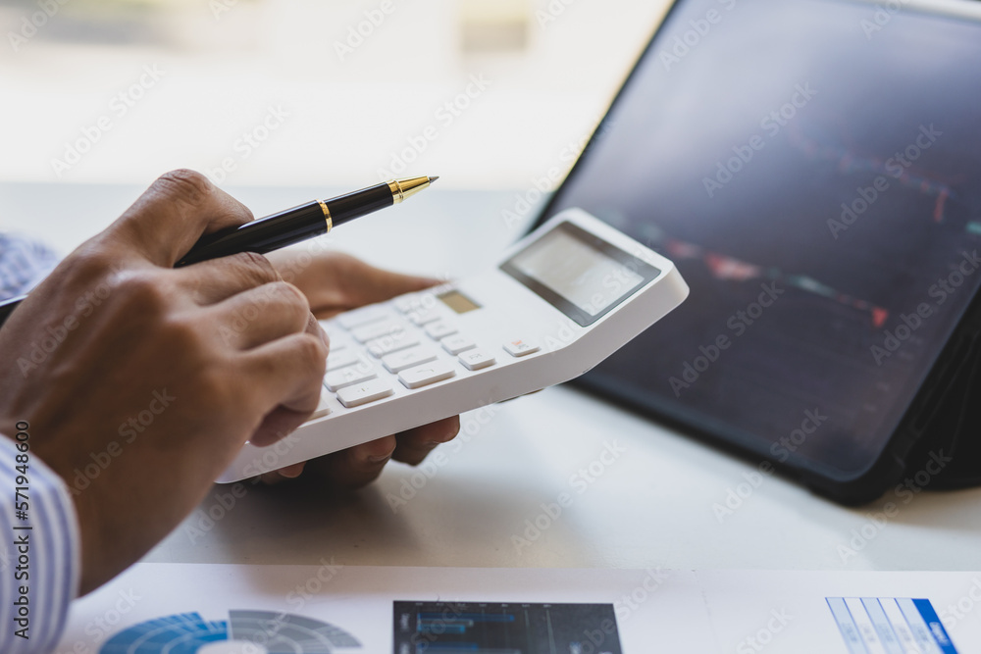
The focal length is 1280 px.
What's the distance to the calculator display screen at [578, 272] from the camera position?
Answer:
39.6 cm
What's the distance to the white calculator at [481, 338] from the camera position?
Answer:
37.3 cm
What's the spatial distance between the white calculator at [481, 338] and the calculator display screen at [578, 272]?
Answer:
4.3 cm
